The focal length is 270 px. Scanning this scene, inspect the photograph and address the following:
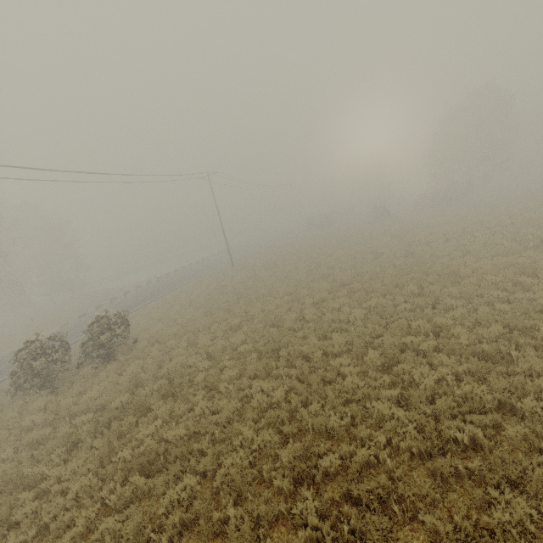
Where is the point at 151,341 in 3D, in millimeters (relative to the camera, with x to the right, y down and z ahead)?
(-6933, 4042, 15680)

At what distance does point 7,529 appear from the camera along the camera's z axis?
6.43m

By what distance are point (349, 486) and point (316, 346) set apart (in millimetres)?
5841

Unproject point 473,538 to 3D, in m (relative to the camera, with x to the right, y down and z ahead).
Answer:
(3.14, 4.15, 4.23)

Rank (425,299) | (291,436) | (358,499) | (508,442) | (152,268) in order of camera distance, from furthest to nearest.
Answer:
(152,268), (425,299), (291,436), (508,442), (358,499)

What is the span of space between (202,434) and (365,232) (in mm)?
33034

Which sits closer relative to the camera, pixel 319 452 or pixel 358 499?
pixel 358 499

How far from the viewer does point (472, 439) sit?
567 centimetres

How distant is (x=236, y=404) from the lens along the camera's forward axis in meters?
8.30

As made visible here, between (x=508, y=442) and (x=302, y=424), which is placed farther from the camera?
(x=302, y=424)

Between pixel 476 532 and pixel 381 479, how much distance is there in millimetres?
1455

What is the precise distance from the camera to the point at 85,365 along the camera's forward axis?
598 inches

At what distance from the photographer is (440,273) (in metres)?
14.7

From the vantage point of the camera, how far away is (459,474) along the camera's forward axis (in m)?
5.15

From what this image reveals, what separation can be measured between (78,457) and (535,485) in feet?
35.0

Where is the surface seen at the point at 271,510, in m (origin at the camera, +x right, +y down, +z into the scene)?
(0.01, 4.64, 5.27)

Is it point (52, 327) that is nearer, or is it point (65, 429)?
point (65, 429)

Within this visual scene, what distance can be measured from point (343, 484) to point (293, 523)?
1.18 meters

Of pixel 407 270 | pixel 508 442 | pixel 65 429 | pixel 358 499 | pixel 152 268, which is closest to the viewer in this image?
pixel 358 499

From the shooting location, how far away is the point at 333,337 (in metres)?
10.7

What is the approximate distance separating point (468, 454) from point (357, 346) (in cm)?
460

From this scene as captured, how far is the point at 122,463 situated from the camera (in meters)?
7.32
